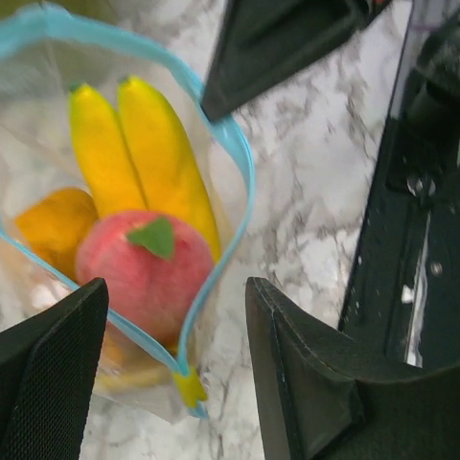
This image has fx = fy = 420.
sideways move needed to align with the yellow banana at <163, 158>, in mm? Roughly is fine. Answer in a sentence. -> Centering the tool tip on the yellow banana at <163, 158> calls for a sideways translation of 10 mm to the left.
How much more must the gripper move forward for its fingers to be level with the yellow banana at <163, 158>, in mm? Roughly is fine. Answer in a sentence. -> The fingertips would come level with the yellow banana at <163, 158> after a forward move of 97 mm.
